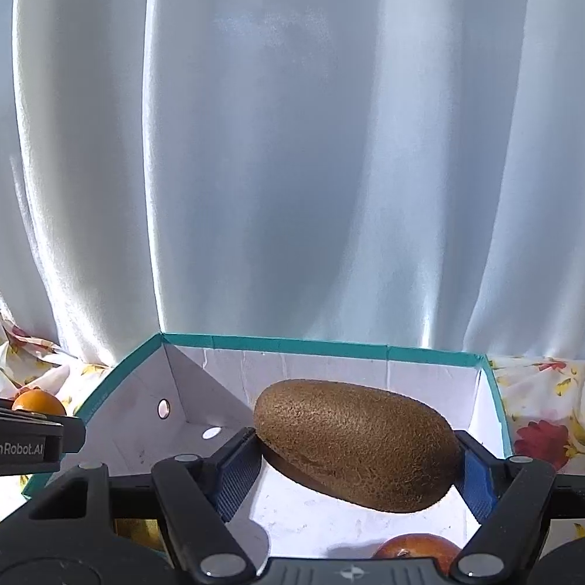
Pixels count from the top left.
(1) When the orange fruit near (x=38, y=401) and the kiwi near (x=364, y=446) are slid together sideways, which edge of the orange fruit near (x=38, y=401) makes contact, right or left?
Solution: right
(2) Making a collage where they overlap and the real depth order is kept, which of the kiwi or the reddish fruit near (x=416, y=544) goes in front?
Solution: the kiwi
(3) Wiping the photo from its right edge toward its left edge, which gets reached sooner, the kiwi or the orange fruit near (x=38, y=401)?
Solution: the kiwi
(4) Using a heat-style depth colormap where near is light and far is dark, would the kiwi or the reddish fruit near (x=416, y=544) be the darker patch? Answer the kiwi or the reddish fruit near (x=416, y=544).
Solution: the reddish fruit
(5) Which of the image's two halves, right or left, should you print if you want the reddish fruit near (x=416, y=544) out of the print?
Solution: left
(6) Cutting away the image from the top down, is the kiwi gone before the reddish fruit near (x=416, y=544)?
Solution: yes
